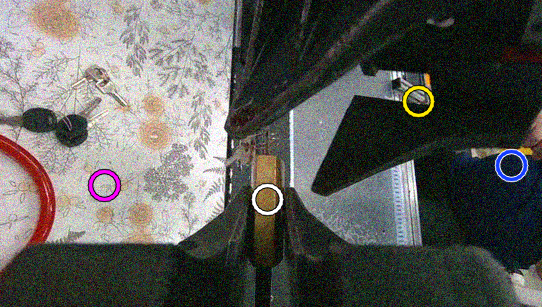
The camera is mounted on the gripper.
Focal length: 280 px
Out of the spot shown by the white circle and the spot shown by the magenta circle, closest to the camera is the spot shown by the white circle.
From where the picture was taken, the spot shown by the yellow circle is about 33.5 inches away.
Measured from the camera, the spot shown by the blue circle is 31.4 inches away.
